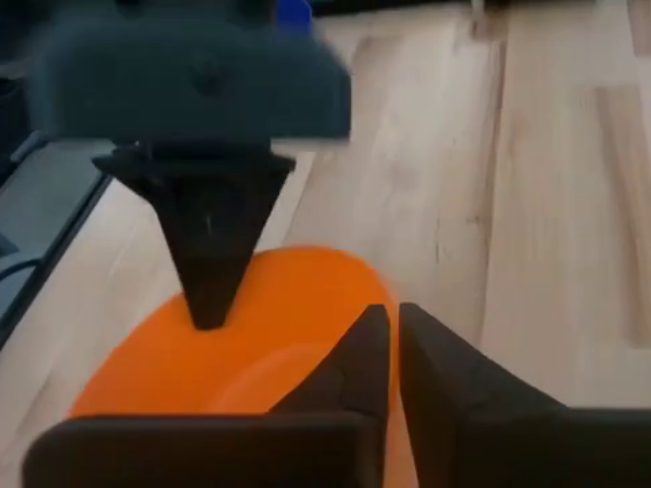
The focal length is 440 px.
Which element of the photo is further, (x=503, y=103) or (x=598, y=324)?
(x=503, y=103)

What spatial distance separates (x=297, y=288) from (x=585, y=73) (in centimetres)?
29.4

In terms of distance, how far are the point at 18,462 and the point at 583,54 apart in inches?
19.13

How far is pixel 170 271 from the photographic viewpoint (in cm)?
33.2

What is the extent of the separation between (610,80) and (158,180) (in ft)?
1.076

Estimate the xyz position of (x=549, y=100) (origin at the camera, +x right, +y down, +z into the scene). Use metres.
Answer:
(0.167, -0.106, 0.317)

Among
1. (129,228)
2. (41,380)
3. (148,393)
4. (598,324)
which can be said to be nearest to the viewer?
(148,393)

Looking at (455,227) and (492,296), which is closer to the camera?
(492,296)

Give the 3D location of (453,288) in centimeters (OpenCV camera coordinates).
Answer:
(7.7, 2.6, 25.8)

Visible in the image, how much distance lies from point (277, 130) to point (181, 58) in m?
0.022

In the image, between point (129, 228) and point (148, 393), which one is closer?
point (148, 393)

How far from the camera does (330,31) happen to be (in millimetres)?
455

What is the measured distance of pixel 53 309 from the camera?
13.58 inches

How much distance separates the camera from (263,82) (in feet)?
0.285

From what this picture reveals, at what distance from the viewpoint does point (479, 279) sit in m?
0.256

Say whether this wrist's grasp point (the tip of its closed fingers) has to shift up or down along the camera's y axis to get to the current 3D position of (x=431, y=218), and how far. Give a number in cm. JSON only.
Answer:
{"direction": "up", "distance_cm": 3.6}

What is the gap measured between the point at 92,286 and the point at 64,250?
0.200 ft

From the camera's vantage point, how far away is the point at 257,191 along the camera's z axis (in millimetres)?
161

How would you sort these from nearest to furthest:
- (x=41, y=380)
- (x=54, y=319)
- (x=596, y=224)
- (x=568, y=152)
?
1. (x=596, y=224)
2. (x=568, y=152)
3. (x=41, y=380)
4. (x=54, y=319)

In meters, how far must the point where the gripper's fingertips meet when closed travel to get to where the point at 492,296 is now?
0.161

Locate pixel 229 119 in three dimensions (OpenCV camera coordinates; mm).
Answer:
(-19, -24, 88)

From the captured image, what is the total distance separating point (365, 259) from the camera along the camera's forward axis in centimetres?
28.8

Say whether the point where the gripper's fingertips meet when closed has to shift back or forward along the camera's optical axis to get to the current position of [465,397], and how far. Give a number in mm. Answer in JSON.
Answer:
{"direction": "back", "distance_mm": 47}

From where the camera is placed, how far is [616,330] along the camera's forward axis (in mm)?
218

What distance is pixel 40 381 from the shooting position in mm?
310

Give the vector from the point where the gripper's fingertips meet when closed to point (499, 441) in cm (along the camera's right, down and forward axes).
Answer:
(0.3, 0.3, -5.9)

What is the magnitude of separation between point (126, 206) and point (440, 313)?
0.284 meters
